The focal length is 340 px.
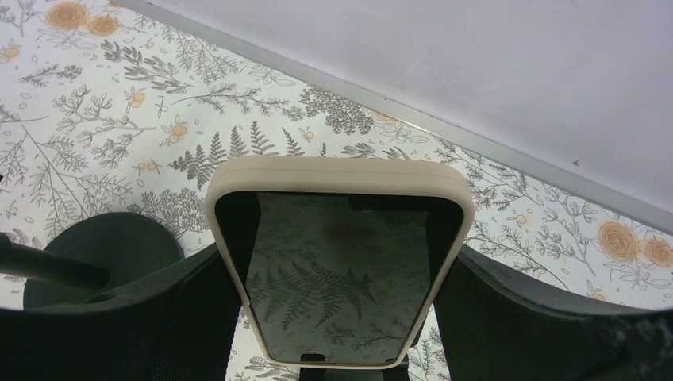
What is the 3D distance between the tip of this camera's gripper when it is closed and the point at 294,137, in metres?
0.21

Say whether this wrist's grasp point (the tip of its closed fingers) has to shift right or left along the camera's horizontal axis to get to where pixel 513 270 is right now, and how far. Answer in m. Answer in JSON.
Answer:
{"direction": "right", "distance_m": 0.049}

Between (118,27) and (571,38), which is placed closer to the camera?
(571,38)

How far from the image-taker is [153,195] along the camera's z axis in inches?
11.86

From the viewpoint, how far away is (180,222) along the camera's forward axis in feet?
0.97

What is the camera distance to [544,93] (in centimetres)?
29.6

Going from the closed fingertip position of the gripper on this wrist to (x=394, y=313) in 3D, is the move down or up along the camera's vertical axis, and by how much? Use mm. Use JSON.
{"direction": "down", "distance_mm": 30}

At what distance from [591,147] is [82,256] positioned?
45.5 cm

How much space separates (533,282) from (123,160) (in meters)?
0.34

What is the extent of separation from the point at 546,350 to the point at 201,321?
0.09m

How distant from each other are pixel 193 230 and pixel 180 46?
20.7cm

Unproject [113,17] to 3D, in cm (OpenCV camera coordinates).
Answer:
(-24.7, -19.4, 37.0)

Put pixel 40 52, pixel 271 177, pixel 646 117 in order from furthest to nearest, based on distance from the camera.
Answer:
1. pixel 40 52
2. pixel 646 117
3. pixel 271 177

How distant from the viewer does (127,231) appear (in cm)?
27.1

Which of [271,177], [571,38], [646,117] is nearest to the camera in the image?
[271,177]

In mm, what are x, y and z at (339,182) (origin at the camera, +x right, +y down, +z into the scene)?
(0, -3, 83)

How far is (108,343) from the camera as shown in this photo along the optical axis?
2.29 inches

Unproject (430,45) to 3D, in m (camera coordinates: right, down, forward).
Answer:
(0.079, -0.130, 0.299)

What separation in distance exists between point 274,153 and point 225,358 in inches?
9.18

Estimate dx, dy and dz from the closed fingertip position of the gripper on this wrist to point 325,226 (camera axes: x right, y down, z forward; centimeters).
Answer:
(-0.3, -0.9, -5.4)

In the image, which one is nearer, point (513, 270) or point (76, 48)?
point (513, 270)

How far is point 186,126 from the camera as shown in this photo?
32.9cm

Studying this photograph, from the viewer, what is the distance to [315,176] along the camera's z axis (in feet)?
0.28

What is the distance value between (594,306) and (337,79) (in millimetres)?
343

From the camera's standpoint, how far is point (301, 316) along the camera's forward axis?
0.14 m

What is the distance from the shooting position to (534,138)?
0.35 metres

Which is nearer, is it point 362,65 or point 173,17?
point 362,65
